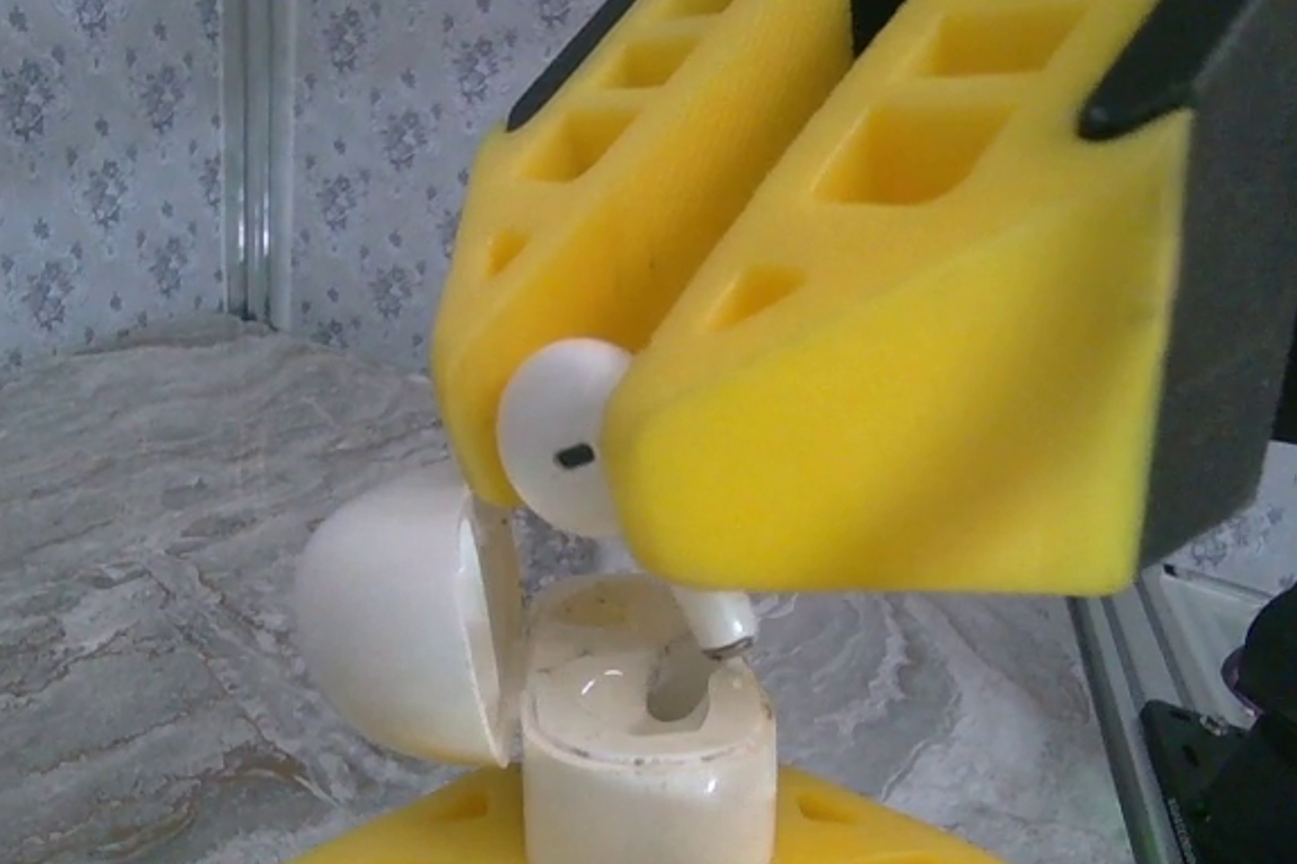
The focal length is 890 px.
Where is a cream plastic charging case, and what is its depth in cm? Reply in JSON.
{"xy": [407, 580], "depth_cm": 6.5}
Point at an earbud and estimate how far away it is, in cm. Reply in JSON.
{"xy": [558, 391], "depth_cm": 6.5}
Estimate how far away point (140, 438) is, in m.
0.540
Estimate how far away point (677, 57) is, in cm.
8.4
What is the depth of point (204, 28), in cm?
68.3
